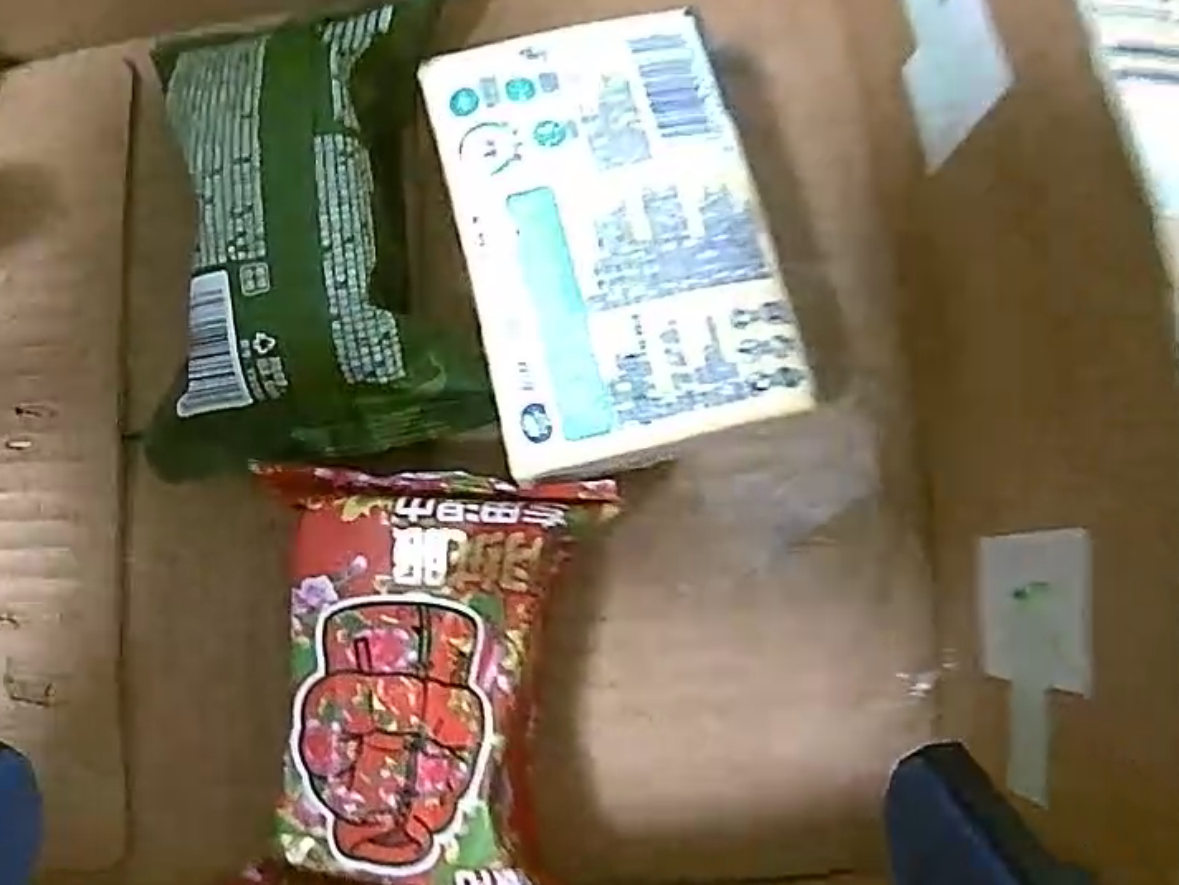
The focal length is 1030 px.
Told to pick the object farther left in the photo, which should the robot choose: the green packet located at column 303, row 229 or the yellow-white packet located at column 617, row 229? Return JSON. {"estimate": "the green packet"}
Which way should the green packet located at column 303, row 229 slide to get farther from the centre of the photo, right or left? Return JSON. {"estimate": "left"}
